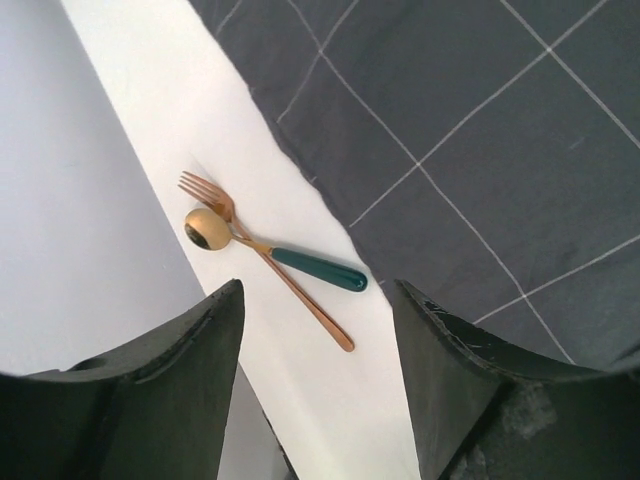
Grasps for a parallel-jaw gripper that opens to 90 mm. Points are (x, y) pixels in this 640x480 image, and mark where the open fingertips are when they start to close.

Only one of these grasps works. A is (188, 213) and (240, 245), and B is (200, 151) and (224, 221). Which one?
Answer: A

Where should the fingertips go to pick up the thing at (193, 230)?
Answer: [[205, 195], [221, 260]]

